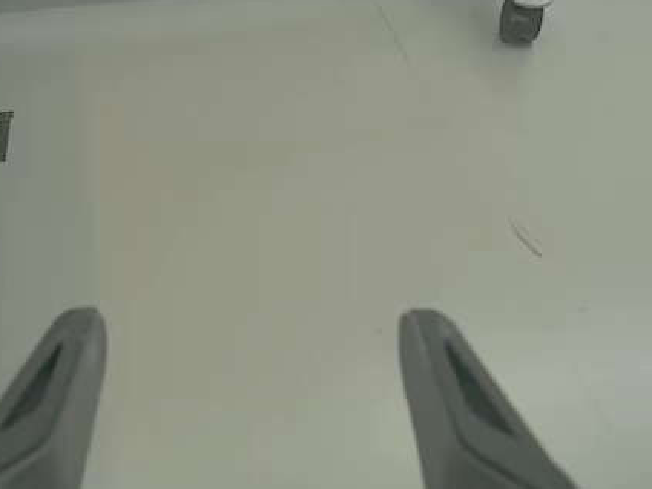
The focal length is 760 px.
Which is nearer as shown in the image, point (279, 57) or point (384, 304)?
point (384, 304)

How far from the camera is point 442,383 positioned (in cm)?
10.4

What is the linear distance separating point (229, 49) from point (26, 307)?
1.384ft

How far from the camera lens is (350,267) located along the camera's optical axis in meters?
0.636

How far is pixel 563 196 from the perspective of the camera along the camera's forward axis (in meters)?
0.712

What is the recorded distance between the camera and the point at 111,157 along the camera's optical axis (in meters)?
0.726

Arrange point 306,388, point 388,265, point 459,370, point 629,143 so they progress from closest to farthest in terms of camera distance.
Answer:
1. point 459,370
2. point 306,388
3. point 388,265
4. point 629,143

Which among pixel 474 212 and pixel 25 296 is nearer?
pixel 25 296

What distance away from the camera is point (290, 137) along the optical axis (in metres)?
0.763

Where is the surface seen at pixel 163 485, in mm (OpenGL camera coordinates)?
(-108, -160, -476)

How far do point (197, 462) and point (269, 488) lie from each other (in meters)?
0.053

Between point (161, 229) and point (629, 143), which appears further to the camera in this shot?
point (629, 143)

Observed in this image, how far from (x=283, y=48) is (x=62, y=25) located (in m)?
0.273

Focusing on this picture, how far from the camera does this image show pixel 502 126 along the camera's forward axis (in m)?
0.785

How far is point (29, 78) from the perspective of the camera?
0.819 m

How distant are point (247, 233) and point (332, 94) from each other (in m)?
0.229

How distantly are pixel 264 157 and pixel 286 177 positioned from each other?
0.036 meters

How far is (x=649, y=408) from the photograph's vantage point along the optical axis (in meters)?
0.549

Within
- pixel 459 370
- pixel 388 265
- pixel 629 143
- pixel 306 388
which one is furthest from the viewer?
pixel 629 143

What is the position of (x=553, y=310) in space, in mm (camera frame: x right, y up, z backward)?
(174, -53, -612)

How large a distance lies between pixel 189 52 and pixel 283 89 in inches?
5.16

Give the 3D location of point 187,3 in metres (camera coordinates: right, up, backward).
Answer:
(-0.176, 0.300, -0.953)

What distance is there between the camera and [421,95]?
2.694 ft
